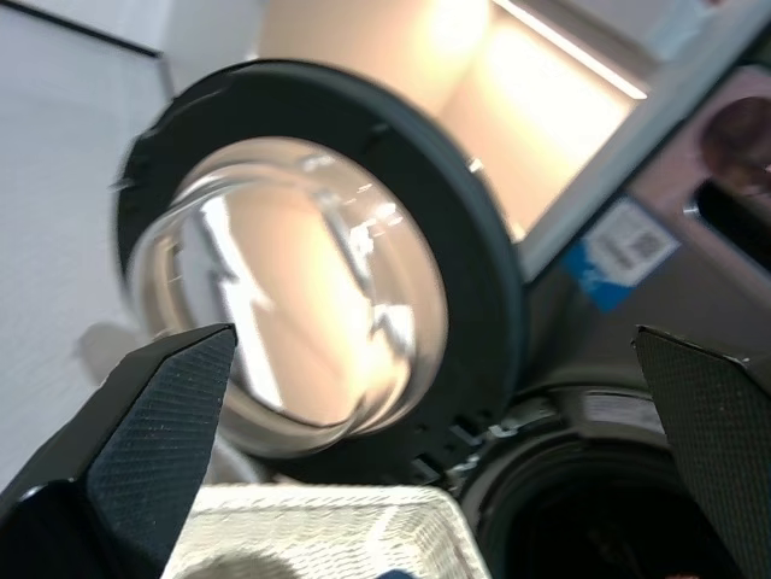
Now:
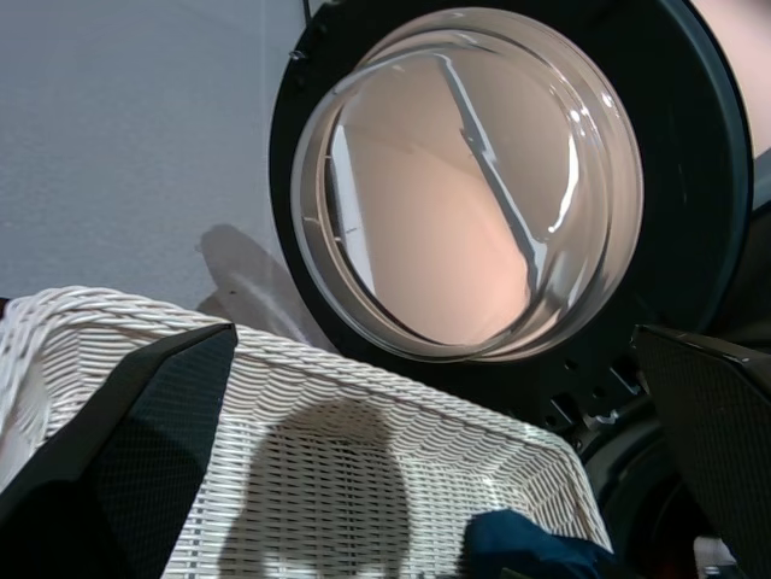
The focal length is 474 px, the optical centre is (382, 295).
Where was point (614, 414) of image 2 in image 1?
[473, 458]
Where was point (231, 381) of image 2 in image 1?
hidden
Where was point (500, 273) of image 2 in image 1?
[337, 367]
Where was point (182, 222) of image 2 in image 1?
[53, 331]
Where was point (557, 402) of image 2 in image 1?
[421, 460]
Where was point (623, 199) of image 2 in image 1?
[424, 290]
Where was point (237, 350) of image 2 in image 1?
hidden
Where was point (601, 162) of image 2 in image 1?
[398, 262]
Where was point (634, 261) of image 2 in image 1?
[446, 338]
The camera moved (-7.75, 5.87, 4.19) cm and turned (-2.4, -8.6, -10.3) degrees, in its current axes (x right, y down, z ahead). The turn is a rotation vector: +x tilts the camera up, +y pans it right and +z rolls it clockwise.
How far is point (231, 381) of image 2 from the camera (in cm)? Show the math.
Match in image 1: hidden, so can't triangulate
Estimated depth ≈ 27.8 cm
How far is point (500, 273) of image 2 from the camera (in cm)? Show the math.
Match in image 1: (337, 367)
Lens distortion: small
With the camera's turn undone = (337, 367) rotated by (2.4, 8.6, 10.3) degrees = (398, 344)
Shift in x = 398 - 500 = -102 px
Pixels from centre = 398 - 382 = 16 px
Depth = (focal length * move right - pixels from centre * move ahead) / shift = (474 * (-7.75) - 16 * 4.19) / (-102) = (-3673.5 - 67.04) / (-102) = -3740.54 / (-102) = 36.7 cm
